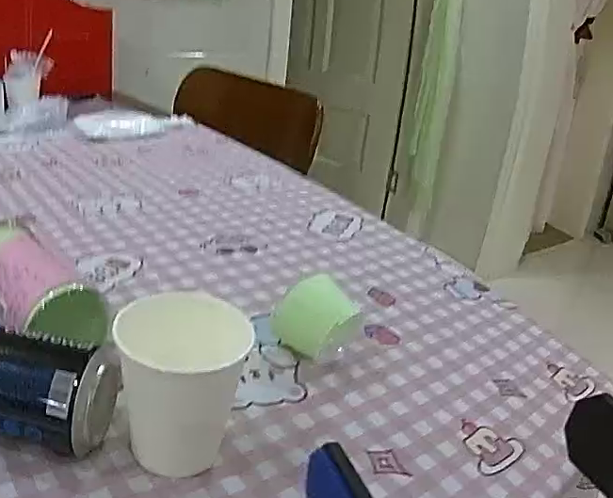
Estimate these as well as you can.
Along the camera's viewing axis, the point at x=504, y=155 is 2.306 metres out.
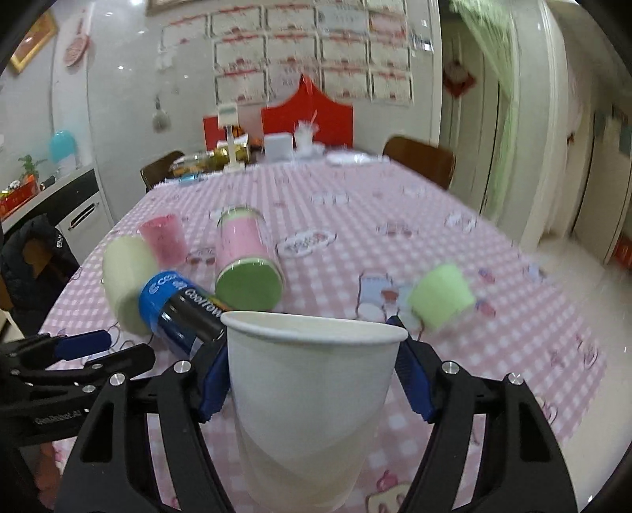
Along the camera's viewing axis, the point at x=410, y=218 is 0.413 metres out.
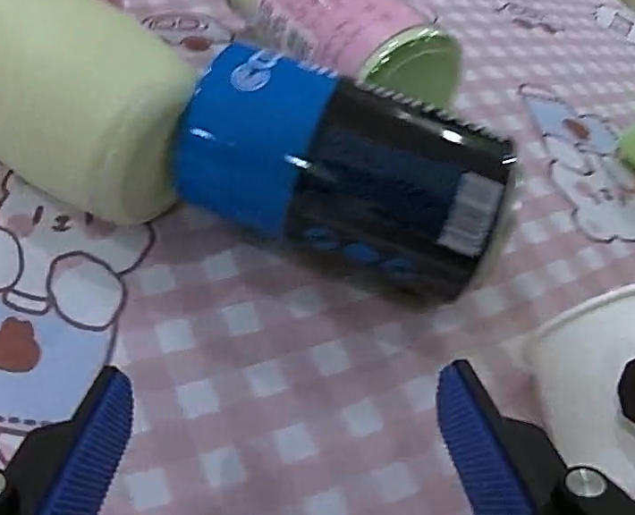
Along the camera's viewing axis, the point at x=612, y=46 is 0.423 metres out.
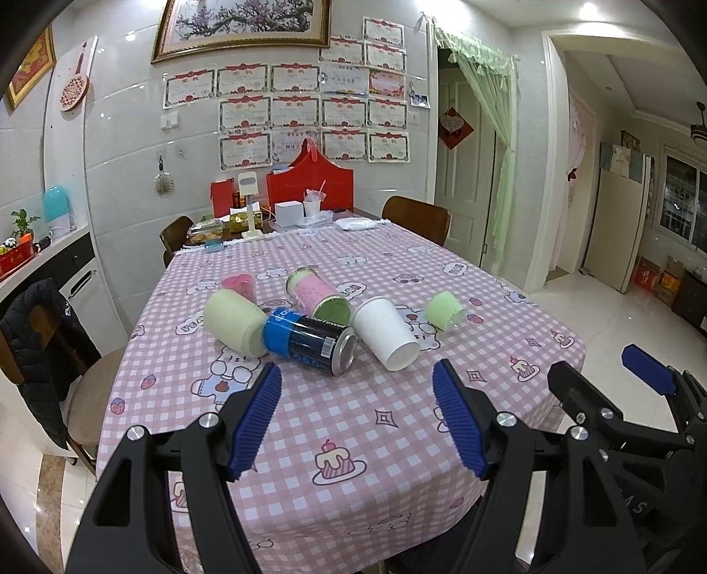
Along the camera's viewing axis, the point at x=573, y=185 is 2.145 metres out.
